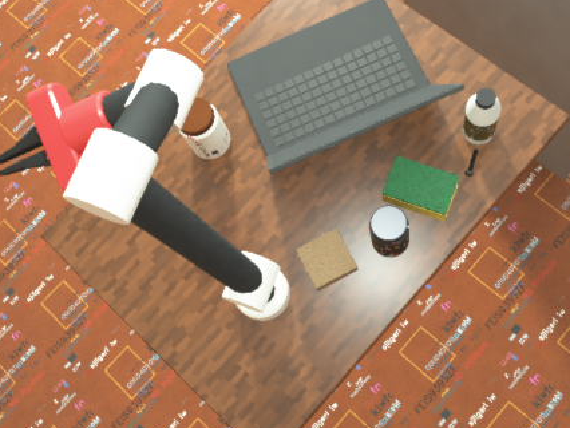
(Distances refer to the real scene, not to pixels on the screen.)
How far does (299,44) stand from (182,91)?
516 mm

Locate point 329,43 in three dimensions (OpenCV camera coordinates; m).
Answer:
(0.081, -0.305, 1.248)

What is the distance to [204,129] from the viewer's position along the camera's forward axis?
1.127 meters

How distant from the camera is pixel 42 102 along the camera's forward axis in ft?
2.773

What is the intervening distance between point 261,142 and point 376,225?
28.3cm

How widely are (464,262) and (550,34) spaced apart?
0.689 m

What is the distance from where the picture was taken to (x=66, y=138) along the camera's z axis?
82.7cm

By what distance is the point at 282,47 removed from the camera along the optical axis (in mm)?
1262

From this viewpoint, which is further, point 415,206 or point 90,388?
point 90,388

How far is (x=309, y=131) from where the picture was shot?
1201mm

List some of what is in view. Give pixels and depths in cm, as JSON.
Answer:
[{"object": "sponge", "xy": [420, 187], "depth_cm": 110.7}, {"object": "box", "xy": [327, 260], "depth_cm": 111.6}, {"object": "bottle", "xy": [481, 117], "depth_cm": 106.9}, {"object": "jar", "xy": [390, 232], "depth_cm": 103.5}]

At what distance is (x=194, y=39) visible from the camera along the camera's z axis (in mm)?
2266

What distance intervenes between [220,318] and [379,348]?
2.733 ft

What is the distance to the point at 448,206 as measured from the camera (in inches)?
43.27

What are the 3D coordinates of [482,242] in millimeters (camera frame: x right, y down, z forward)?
(545, 80, 1906)

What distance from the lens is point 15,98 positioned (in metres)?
2.313
